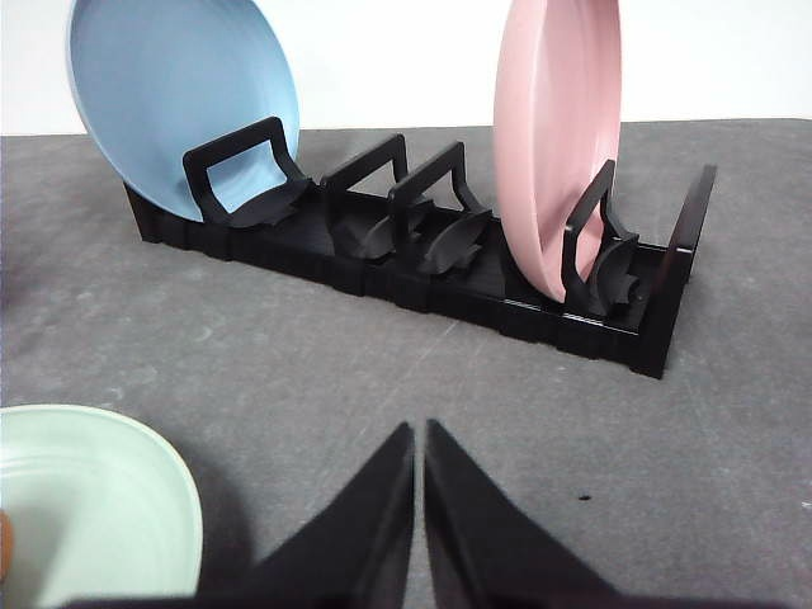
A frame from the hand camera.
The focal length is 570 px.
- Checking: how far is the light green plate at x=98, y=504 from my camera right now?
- About 24.8 centimetres.
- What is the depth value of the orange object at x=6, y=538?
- About 21.7 centimetres.
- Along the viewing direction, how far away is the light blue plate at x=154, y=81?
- About 42.8 centimetres.
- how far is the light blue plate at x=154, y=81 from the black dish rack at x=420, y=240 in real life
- About 23.0 centimetres.
